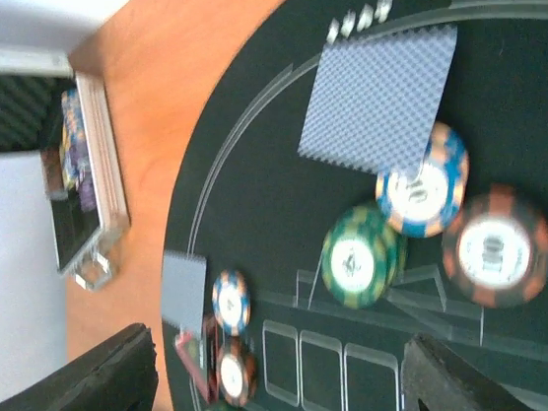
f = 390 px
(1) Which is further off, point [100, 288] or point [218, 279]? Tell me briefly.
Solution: Point [100, 288], I'd say.
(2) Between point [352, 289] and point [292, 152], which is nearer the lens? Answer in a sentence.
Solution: Pretty sure it's point [352, 289].
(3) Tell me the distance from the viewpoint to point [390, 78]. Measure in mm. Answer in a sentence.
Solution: The camera is 188 mm from point [390, 78].
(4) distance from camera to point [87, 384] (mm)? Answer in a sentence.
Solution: Its depth is about 62 mm.
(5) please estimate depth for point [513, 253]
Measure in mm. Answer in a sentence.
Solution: The depth is 142 mm.
